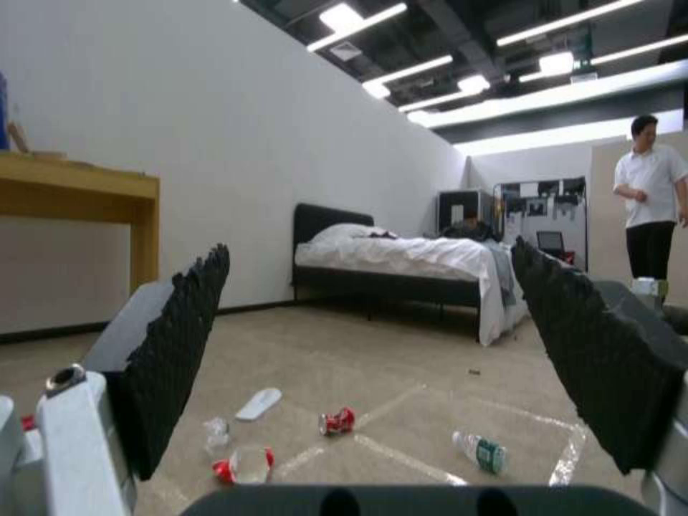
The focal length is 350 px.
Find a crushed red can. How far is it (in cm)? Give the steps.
Pixel: (330, 423)
Edges: (319, 424), (354, 418)
Size in pixels = √((354 − 319)² + (424 − 418)²) = 36 px
True size ≈ 12.6 cm
Distance = focal length × true size / size in pixels = 350 × 12.6 / 36 = 122.5 cm
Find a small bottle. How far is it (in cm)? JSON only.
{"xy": [484, 452], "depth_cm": 99.5}
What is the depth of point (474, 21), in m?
6.39
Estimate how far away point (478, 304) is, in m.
2.49
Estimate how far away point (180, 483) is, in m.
0.90
